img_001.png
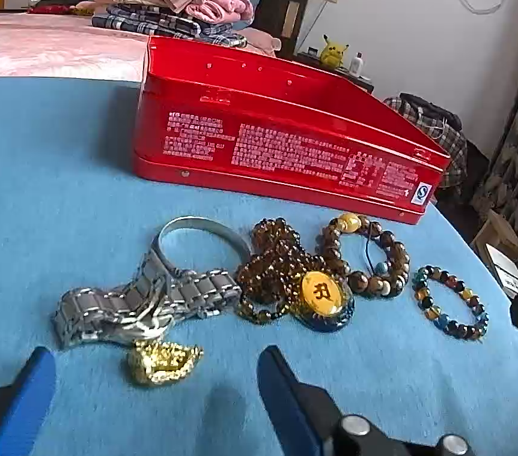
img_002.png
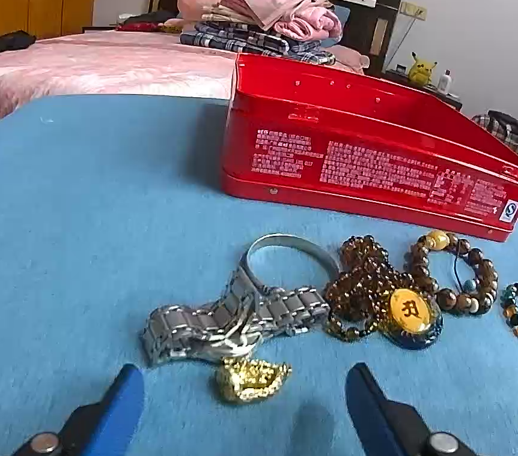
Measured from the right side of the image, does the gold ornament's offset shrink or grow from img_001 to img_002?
Shrink
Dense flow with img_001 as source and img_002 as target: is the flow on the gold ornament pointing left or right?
Right
